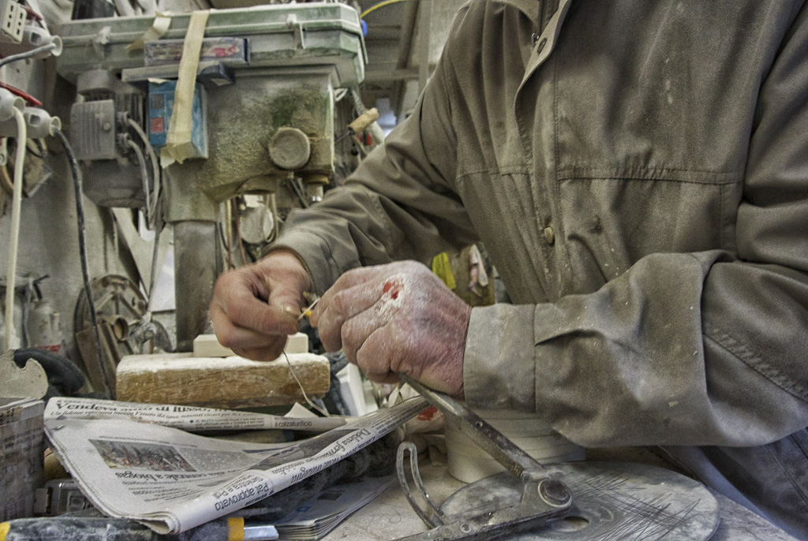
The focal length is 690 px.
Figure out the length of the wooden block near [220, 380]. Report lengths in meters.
0.231

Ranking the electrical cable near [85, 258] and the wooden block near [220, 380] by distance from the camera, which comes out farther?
electrical cable

